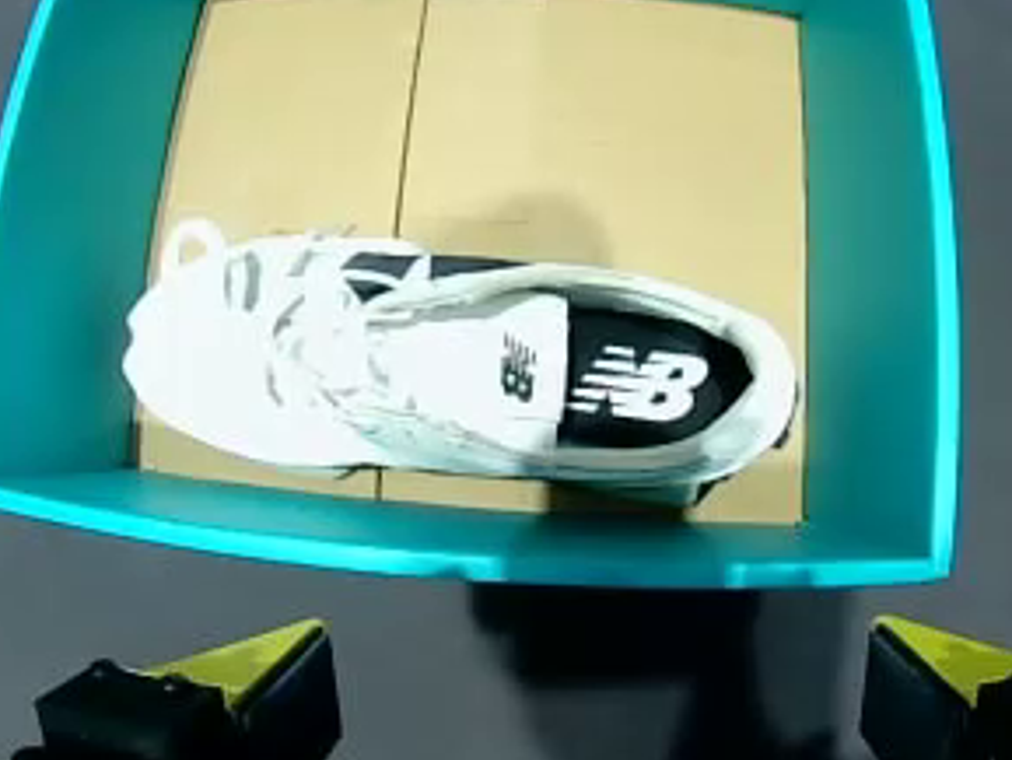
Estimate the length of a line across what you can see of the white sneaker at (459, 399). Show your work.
Physical size ≈ 7.9 cm
Edge pixels: (453, 475), (472, 262)
Size in the image = sqrt((472 - 453)^2 + (475 - 262)^2) = 214 px
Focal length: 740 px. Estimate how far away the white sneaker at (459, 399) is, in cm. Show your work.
Distance = focal length * physical size / size in the image = 740 * 7.9 / 214 = 27.3 cm
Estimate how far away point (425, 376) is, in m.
0.265
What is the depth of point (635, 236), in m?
0.370
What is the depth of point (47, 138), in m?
0.244
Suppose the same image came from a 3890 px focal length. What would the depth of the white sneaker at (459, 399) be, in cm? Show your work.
Distance = focal length * physical size / size in the image = 3890 * 7.9 / 214 = 143.6 cm
